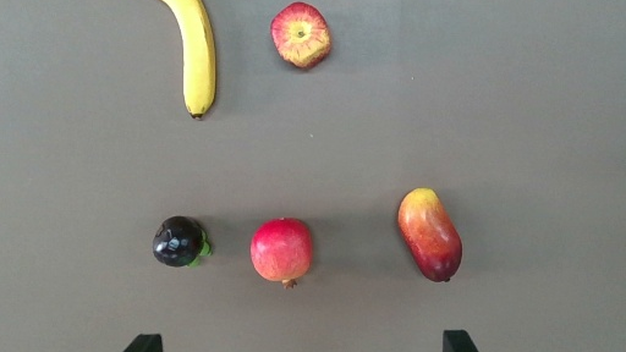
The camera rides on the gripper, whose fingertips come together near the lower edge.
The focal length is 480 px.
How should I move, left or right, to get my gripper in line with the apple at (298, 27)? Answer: Left, that's it.
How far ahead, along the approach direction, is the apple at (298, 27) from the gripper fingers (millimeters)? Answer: Close to 386 mm.
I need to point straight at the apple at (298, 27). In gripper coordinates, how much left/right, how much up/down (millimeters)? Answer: Go 32 mm left and 183 mm up.
